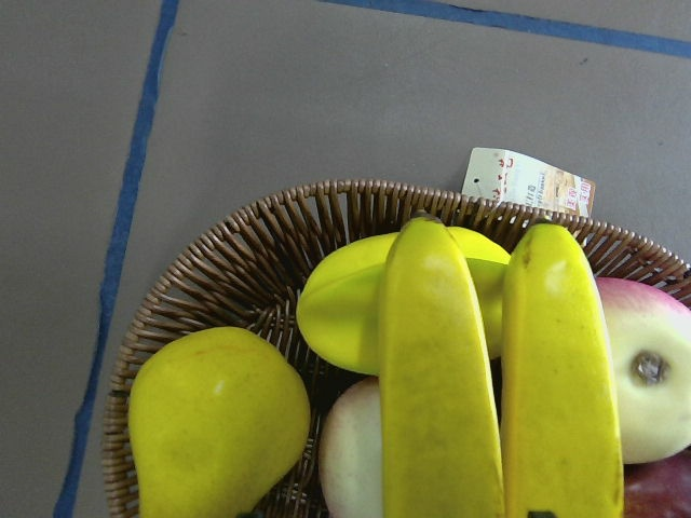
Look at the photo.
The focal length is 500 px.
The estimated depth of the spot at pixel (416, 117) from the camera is 28.5 cm.
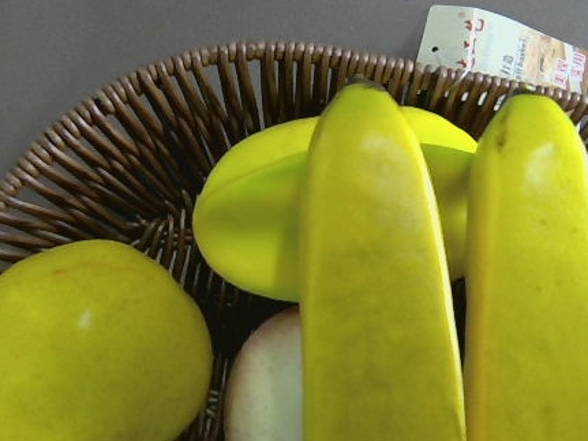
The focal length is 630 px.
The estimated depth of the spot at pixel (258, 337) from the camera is 20.4 cm.
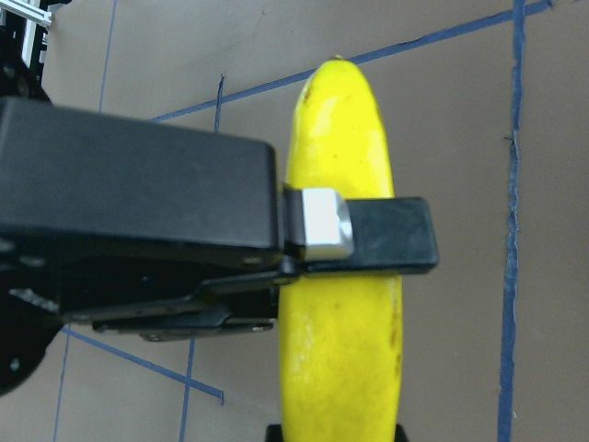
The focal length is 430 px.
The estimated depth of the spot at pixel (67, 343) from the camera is 83.4 cm.
